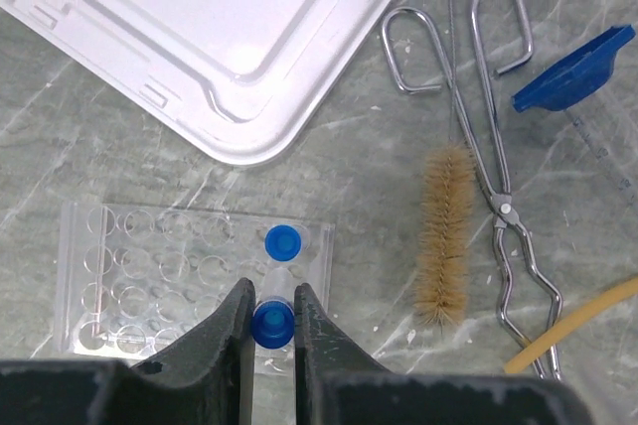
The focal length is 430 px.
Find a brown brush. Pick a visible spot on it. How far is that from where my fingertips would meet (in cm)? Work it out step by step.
Where the fingertips would meet: pixel (278, 291), depth ~ 14.9 cm
Brown brush: pixel (450, 173), depth ~ 21.4 cm
Ahead = object depth - fingertip depth = 21.4 - 14.9 = 6.5 cm
Right of the fingertips ~ 8.3 cm
Down from the fingertips ~ -5.1 cm
Total distance = sqrt(ahead**2 + right**2 + down**2) = sqrt(6.5**2 + 8.3**2 + (-5.1)**2) = 11.7 cm
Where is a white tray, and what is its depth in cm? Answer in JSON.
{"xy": [228, 67], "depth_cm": 22.3}
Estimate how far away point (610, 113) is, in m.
0.23
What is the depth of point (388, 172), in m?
0.23
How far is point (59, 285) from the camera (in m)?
0.24
